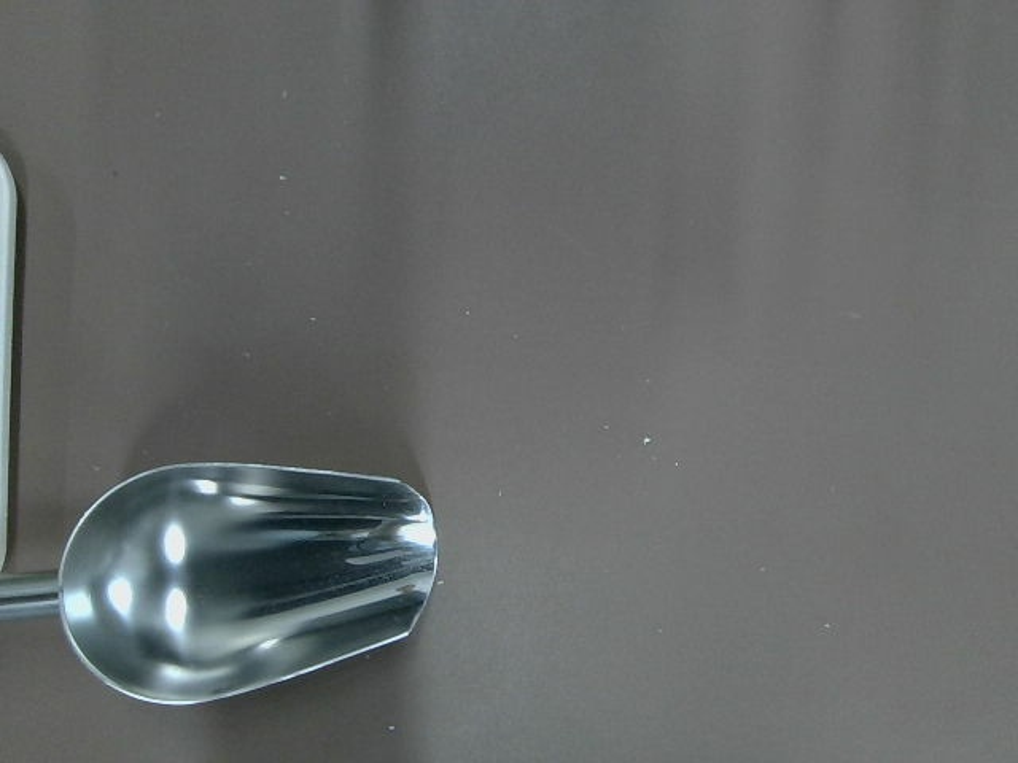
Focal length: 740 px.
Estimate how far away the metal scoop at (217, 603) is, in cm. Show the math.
Actual size: about 9.7 cm
Edge pixels: (217, 464), (217, 698)
Apparent size = 698 - 464 = 234 px
Depth = focal length * actual size / apparent size = 740 * 9.7 / 234 = 30.7 cm
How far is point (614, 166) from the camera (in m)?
0.33
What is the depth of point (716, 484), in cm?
33.9
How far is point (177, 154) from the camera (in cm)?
32.9
